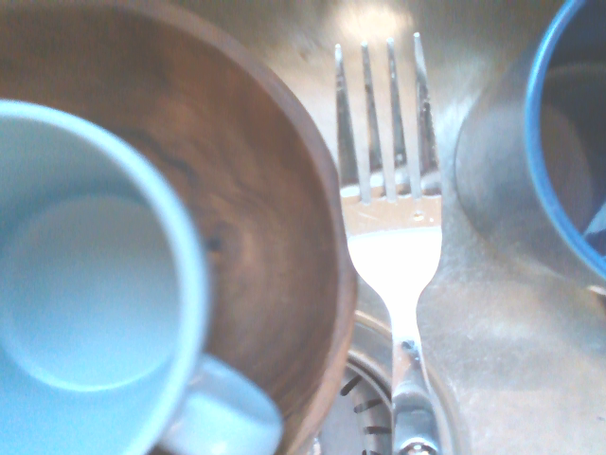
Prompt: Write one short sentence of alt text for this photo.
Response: A light blue mug, a wooden bowl, a fork and a blue-rimmed vessel sit in a metal sink.

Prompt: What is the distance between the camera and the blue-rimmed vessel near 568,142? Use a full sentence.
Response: The z-distance from the camera to the blue-rimmed vessel near 568,142 is 0.238 meters.

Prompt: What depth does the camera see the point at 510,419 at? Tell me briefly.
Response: The scene depth at the point at 510,419 is 0.228 meters.

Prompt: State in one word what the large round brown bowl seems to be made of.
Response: Wood

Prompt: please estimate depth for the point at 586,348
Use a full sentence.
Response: As far as I can tell, the point at 586,348 is 0.229 meters from the camera.

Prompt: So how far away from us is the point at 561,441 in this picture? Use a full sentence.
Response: The point at 561,441 appears at a camera distance of 0.226 meters.

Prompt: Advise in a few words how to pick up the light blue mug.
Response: Lift it by its handle

